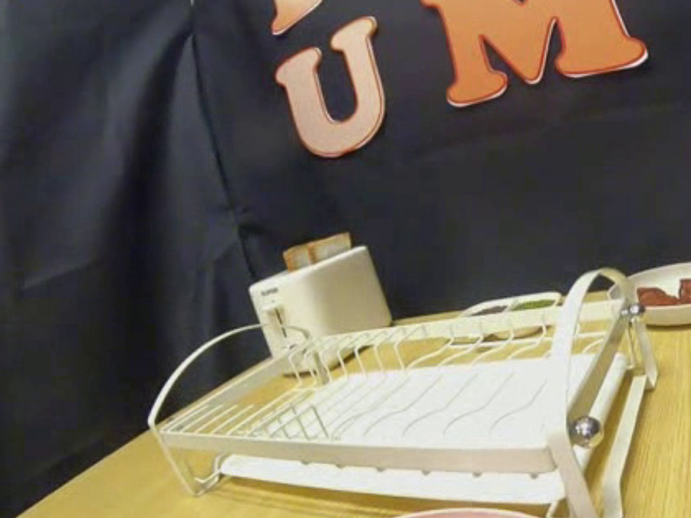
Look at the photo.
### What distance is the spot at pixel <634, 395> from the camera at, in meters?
Somewhere near 0.343 m.

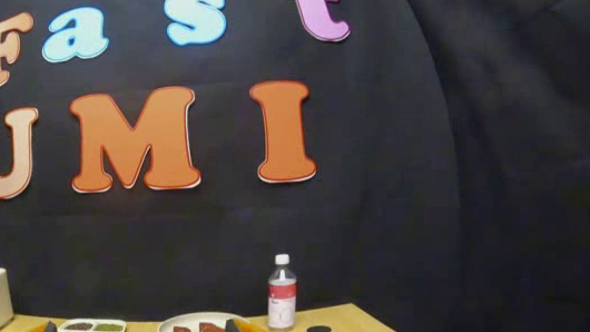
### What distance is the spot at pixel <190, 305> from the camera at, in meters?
Somewhere near 0.823 m.

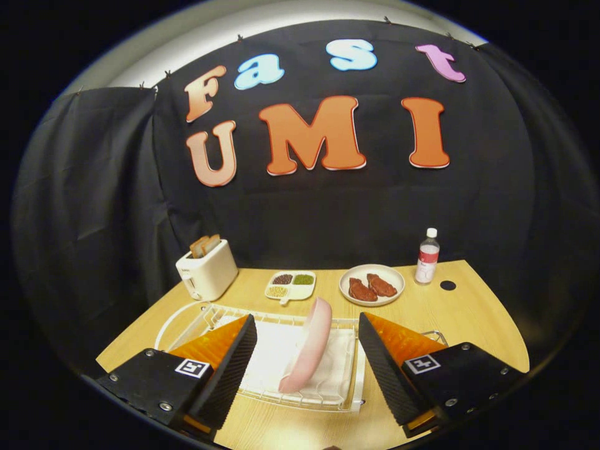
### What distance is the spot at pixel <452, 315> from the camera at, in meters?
Somewhere near 0.346 m.

